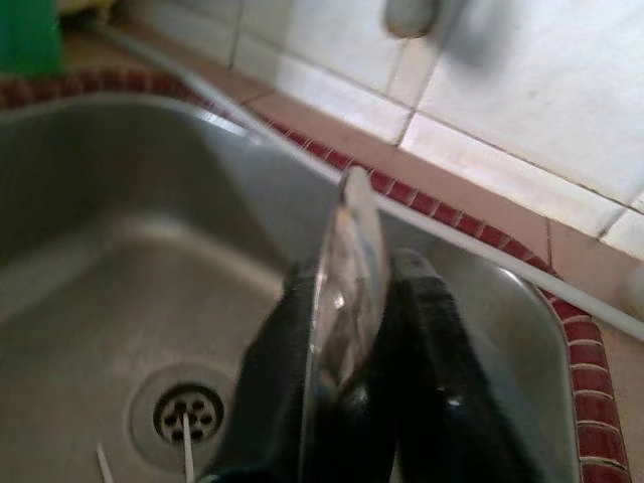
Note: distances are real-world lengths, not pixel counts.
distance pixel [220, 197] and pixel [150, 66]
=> 127 millimeters
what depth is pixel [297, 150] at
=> 316 millimeters
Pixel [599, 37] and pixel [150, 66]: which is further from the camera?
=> pixel [150, 66]
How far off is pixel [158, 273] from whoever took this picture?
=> 377 millimeters
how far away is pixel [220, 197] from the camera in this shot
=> 365 millimeters
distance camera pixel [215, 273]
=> 391 millimeters
